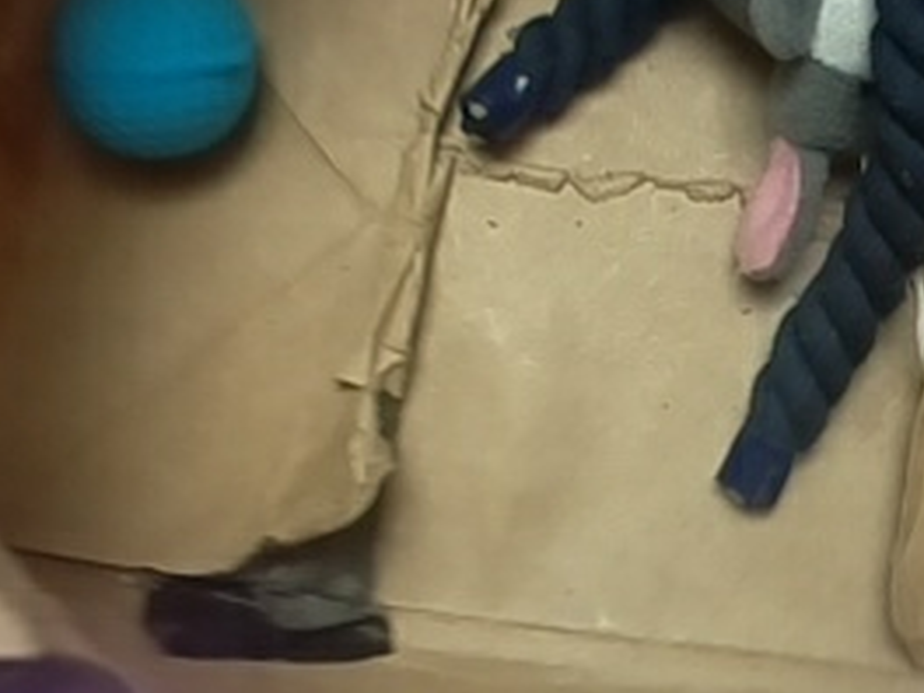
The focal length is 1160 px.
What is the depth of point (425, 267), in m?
0.24
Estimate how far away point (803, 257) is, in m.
0.24
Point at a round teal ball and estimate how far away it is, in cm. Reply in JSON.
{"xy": [155, 36], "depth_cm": 21.6}
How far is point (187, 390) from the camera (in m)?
0.24
